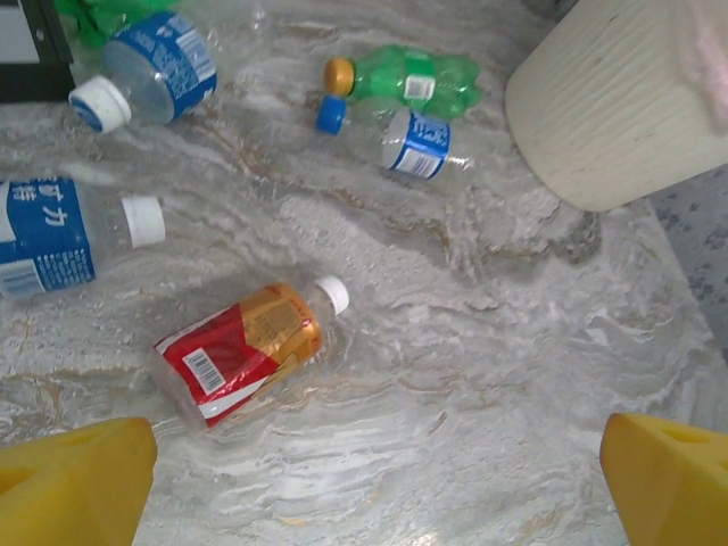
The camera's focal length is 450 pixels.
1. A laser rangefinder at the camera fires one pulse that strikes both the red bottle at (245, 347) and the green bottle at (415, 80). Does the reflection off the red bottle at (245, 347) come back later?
no
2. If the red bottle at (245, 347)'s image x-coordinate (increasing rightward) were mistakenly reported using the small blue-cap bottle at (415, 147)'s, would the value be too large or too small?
too large
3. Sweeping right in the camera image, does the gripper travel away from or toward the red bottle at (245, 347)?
away from
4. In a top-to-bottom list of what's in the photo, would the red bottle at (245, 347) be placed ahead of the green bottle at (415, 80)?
no
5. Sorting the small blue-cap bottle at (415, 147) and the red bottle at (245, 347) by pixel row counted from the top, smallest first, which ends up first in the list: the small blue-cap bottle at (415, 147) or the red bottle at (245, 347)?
the small blue-cap bottle
